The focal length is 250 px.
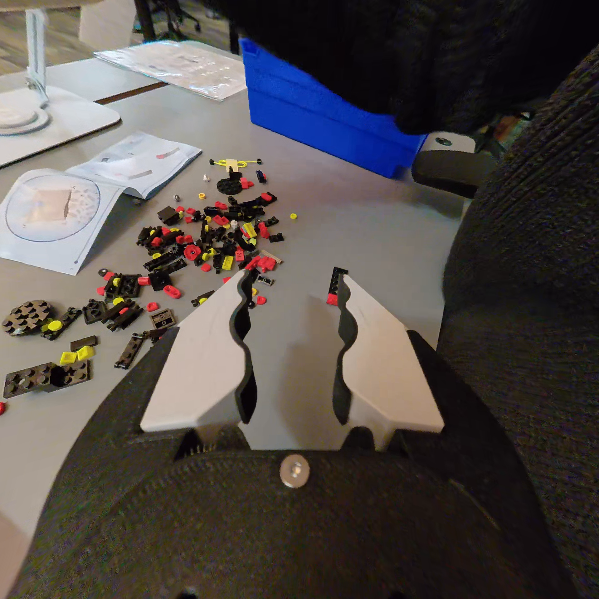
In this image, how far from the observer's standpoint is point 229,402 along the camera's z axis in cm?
6.8

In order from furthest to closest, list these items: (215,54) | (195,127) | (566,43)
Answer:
(215,54)
(195,127)
(566,43)

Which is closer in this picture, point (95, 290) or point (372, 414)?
point (372, 414)

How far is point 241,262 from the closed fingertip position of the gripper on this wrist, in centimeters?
12.1

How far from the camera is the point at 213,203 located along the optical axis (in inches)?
12.13

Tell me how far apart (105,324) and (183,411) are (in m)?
0.189

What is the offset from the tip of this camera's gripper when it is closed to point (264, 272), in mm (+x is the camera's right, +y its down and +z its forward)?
(-36, -13, 106)

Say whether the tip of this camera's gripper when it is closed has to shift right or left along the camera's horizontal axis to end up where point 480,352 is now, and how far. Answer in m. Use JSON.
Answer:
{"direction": "right", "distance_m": 0.137}

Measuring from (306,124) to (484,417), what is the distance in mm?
455

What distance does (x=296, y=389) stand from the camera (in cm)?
19.8

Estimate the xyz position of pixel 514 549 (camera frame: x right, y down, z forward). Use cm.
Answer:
(3.7, 4.3, 4.3)

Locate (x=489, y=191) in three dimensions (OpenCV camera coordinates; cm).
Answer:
(13.7, -7.8, 18.2)

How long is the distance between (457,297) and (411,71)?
0.192 metres

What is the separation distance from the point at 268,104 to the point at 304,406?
449 mm

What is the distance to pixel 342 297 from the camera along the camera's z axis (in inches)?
5.02

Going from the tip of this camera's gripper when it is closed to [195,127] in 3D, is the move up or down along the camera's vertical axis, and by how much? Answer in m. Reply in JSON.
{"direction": "up", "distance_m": 0.263}

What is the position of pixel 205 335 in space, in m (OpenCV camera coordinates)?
(-0.033, 0.013, 0.089)

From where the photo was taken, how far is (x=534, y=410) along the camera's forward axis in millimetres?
146

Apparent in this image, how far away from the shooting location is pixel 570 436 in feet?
0.414

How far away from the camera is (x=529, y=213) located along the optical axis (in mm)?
152

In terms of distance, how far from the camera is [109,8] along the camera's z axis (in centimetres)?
173.2

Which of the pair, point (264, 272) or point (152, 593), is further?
point (264, 272)

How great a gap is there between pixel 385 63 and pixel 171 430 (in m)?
0.269

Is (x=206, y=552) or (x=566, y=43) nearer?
(x=206, y=552)

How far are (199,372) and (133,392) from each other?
1.7cm

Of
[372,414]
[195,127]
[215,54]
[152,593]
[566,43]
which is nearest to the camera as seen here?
[152,593]

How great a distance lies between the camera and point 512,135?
1939 millimetres
